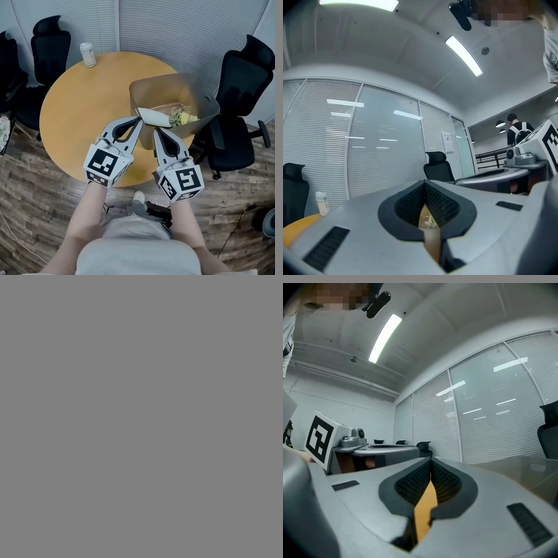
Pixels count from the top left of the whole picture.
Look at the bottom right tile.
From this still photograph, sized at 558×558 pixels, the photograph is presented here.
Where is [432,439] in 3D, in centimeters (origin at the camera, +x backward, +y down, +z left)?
(-132.6, 31.2, -19.8)

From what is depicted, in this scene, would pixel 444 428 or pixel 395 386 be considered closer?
pixel 444 428

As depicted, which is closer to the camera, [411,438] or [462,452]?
[462,452]

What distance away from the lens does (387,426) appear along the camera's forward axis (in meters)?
2.67

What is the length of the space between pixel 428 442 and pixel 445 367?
1.43 meters

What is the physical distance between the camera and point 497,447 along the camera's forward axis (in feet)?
1.96

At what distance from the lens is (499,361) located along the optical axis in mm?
608

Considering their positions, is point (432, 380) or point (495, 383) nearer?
point (495, 383)

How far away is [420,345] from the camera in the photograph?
1.82 meters

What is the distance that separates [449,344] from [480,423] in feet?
6.20

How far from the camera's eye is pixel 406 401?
7.442 ft

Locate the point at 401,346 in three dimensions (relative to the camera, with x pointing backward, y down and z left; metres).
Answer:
(-1.842, -2.111, 0.624)

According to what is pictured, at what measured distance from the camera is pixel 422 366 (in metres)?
2.00

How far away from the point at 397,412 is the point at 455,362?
6.945ft

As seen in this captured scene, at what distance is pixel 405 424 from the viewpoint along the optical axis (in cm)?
207.1

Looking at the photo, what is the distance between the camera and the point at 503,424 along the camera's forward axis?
1.929 ft

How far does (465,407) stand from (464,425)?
0.25 metres
